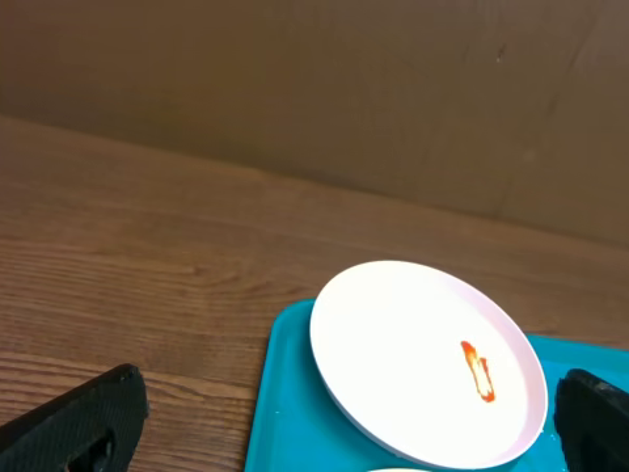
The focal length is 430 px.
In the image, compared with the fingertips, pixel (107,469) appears lower.
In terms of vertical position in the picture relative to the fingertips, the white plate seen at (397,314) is further up.
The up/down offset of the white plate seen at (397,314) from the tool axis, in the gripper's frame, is 6 inches down.
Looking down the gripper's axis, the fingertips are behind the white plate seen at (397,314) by 9 inches.
